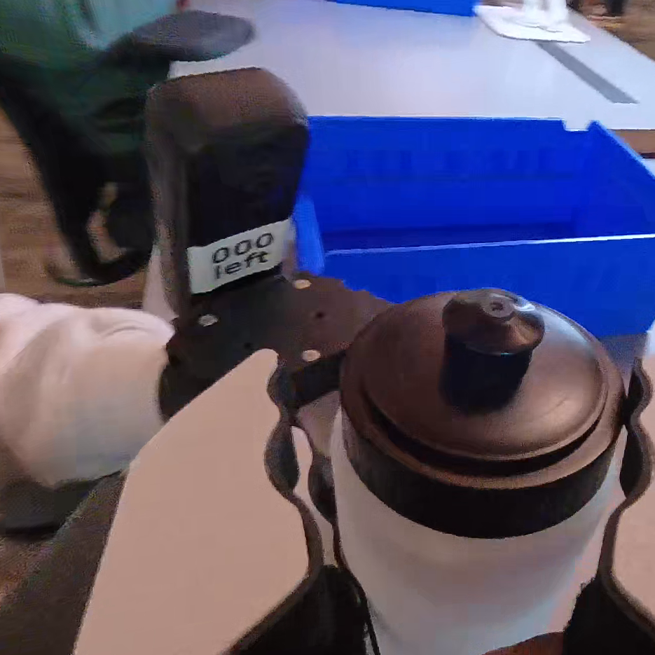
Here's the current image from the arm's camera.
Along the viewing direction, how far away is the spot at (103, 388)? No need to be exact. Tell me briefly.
Close to 32 centimetres.
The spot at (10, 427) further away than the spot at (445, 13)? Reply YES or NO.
NO
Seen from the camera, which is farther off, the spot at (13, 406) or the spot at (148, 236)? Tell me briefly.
the spot at (148, 236)
